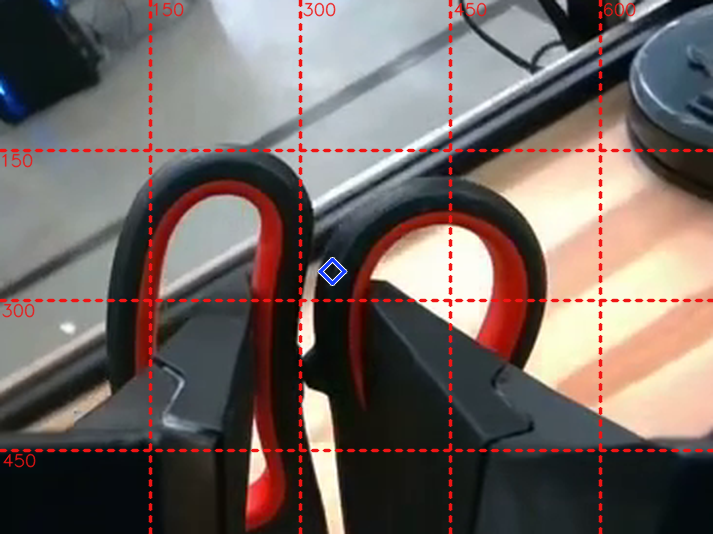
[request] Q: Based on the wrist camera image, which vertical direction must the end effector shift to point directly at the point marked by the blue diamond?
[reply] Up.
